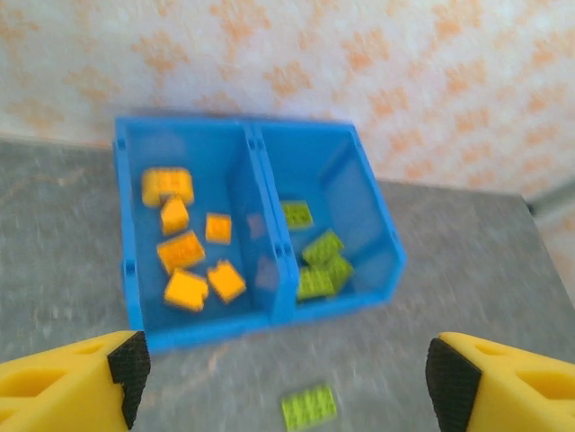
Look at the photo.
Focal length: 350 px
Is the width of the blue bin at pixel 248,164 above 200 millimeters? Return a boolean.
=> True
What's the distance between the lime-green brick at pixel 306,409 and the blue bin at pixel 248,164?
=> ~291 millimeters.
